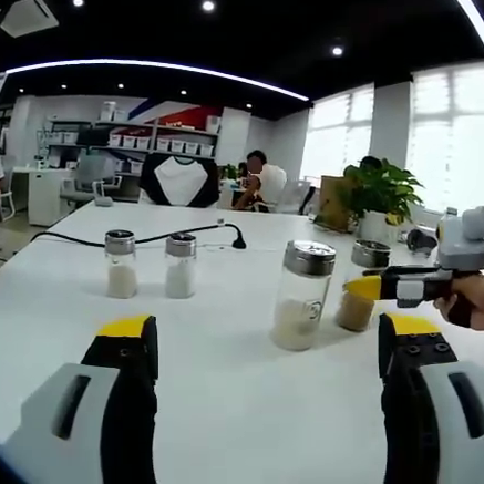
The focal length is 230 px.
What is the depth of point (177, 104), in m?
4.63
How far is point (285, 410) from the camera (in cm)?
14.6
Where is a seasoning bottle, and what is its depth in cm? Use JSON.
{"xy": [310, 259], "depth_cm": 21.9}
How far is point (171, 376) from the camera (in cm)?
16.2
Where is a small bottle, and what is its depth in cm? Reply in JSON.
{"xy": [121, 256], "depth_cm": 25.4}
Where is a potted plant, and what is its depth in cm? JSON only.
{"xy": [377, 196], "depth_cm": 90.3}
